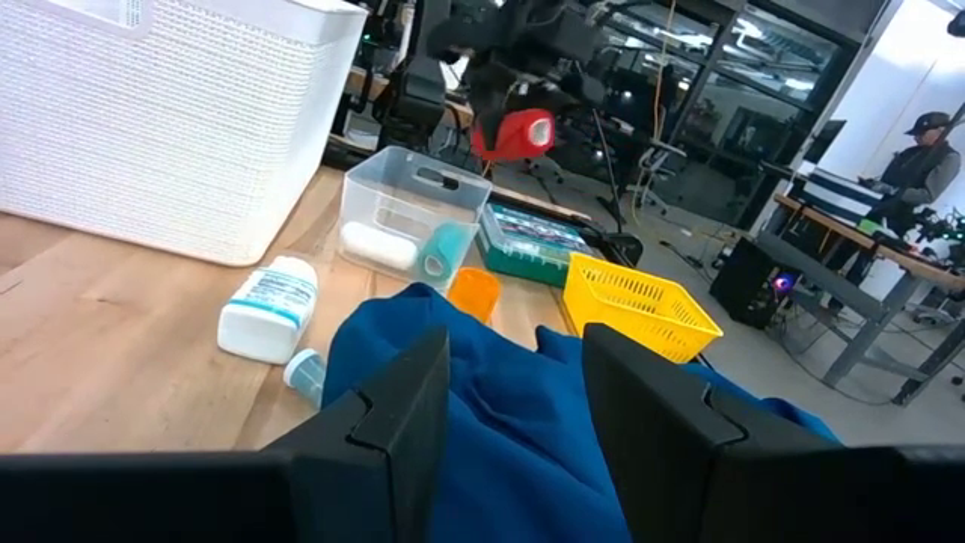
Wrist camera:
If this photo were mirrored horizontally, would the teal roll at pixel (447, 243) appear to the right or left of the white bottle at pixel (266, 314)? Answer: left
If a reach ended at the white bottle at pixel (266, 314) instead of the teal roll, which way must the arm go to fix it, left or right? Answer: right
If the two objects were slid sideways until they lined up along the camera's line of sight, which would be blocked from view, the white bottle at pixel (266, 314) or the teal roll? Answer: the teal roll
